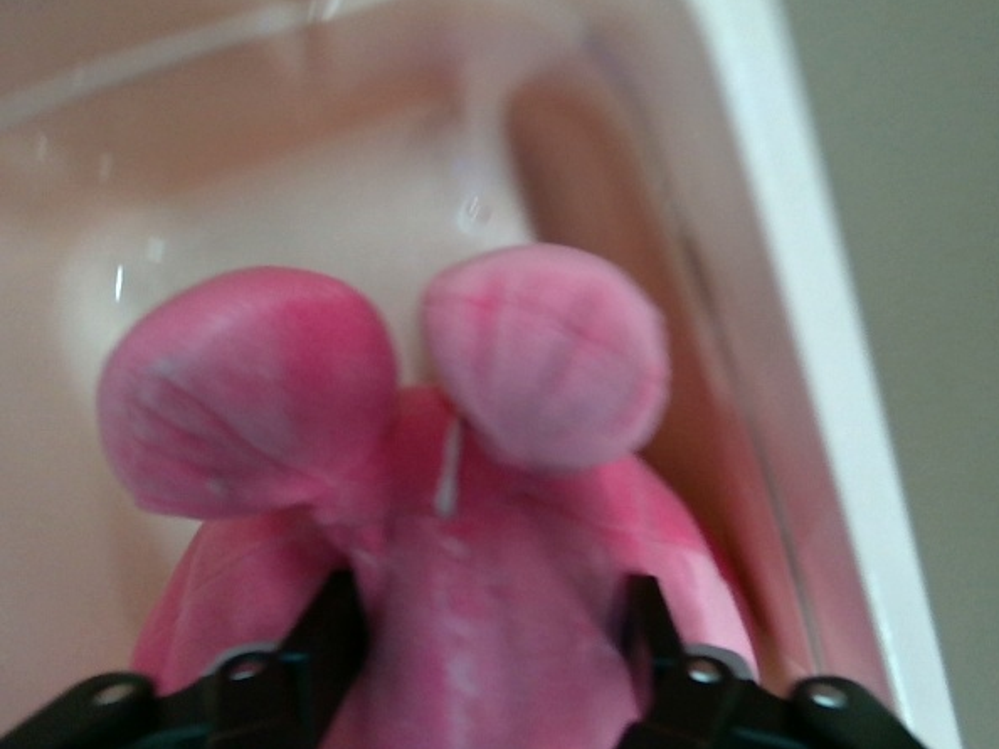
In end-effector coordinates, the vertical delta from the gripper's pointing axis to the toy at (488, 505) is 3 centimeters up.
